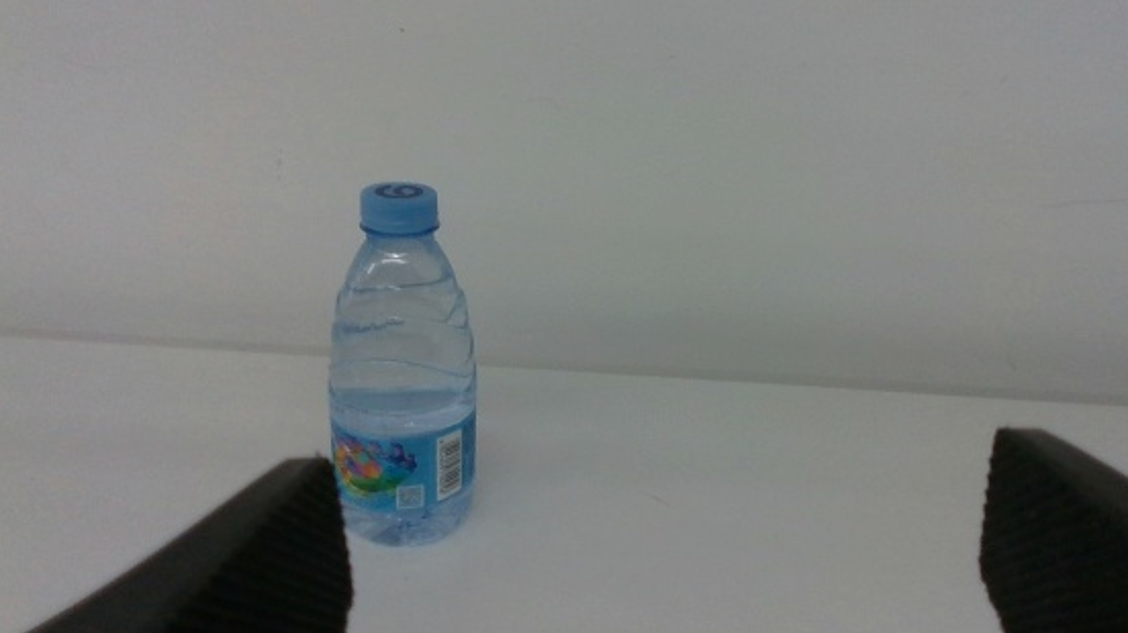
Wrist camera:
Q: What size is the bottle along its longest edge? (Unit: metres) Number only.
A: 0.167
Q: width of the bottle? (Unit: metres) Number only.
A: 0.064
